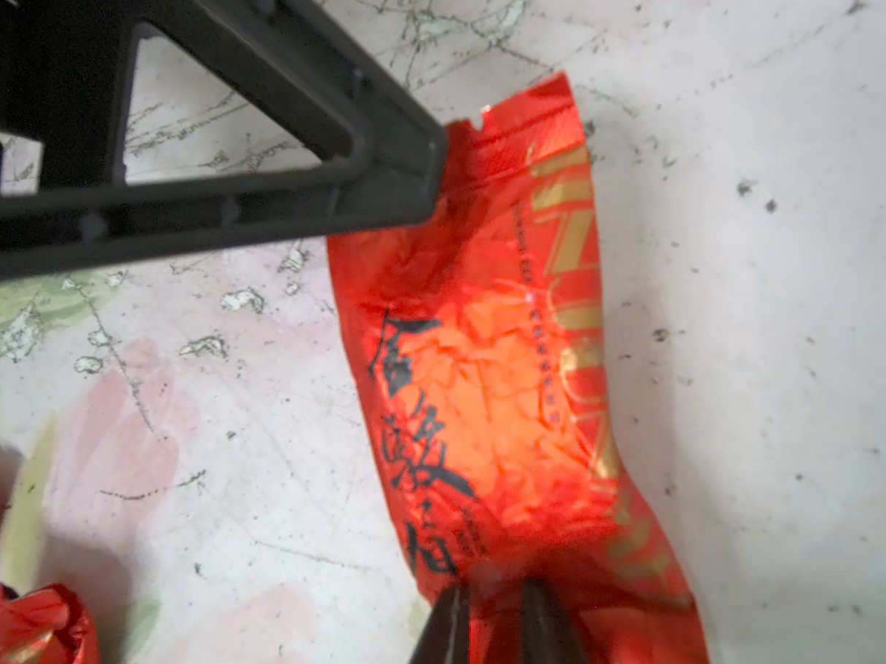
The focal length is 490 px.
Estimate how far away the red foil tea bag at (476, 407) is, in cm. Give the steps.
Physical size ≈ 4.4 cm
Edges: (369, 433), (605, 377)
Size in the image = √((605 - 369)² + (433 - 377)²) = 243 px
Distance from the camera = focal length · physical size / size in the image = 490 · 4.4 / 243 = 8.9 cm
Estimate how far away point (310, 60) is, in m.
0.071
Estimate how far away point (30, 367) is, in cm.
18.8
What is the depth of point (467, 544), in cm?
8.3
